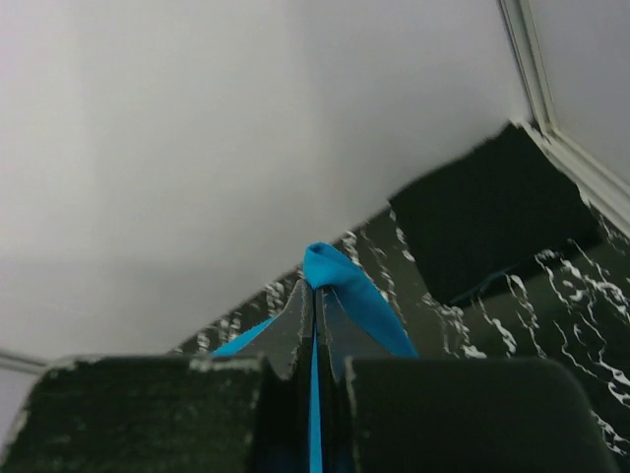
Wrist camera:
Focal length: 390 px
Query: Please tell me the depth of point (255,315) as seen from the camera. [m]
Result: I'd estimate 0.884 m.
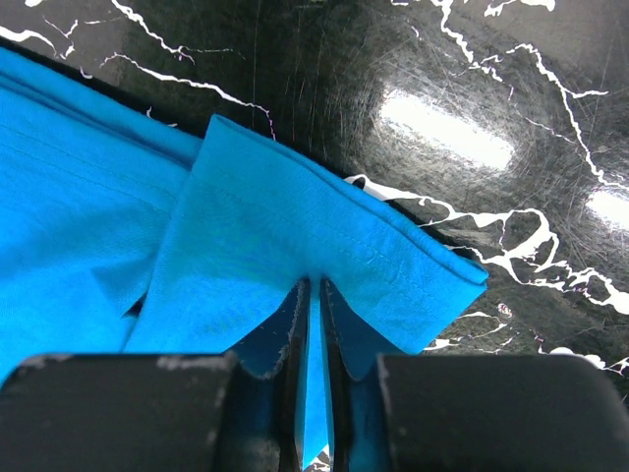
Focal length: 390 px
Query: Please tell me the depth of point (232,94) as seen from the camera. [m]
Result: I'd estimate 0.116 m.
